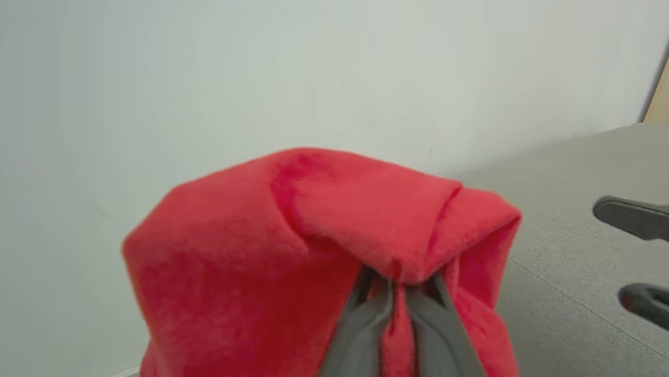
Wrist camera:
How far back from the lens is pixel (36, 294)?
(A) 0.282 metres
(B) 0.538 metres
B
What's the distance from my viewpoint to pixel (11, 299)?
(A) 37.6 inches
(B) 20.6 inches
B
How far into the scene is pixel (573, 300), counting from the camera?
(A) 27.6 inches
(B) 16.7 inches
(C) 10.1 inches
B
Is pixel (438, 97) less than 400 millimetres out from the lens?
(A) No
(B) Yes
A
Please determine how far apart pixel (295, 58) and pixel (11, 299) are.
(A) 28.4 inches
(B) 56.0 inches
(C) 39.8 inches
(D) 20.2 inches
D
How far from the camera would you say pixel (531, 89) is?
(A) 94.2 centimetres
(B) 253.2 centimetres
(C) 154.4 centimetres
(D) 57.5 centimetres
A
